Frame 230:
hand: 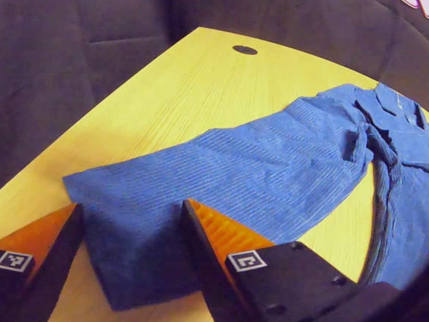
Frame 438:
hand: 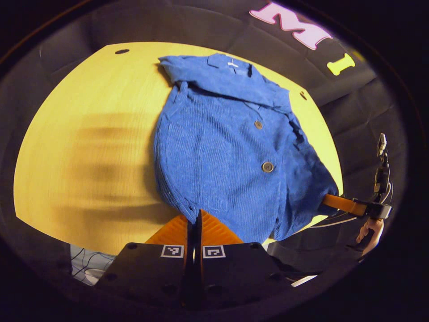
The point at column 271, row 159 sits 26.2cm from the camera.
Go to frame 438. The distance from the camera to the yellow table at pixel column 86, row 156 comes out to 16.6cm.
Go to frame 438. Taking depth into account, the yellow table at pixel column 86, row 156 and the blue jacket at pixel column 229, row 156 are 24.8cm apart.
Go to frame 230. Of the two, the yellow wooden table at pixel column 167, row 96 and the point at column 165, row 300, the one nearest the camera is the point at column 165, row 300.
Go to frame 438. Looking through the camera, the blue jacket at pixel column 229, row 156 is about 24.5cm away.
